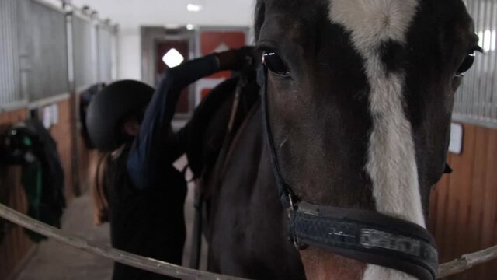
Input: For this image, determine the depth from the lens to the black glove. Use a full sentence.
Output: The range from the camera to the black glove is 262 cm.
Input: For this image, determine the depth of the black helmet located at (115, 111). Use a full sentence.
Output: The black helmet located at (115, 111) is at a depth of 293 cm.
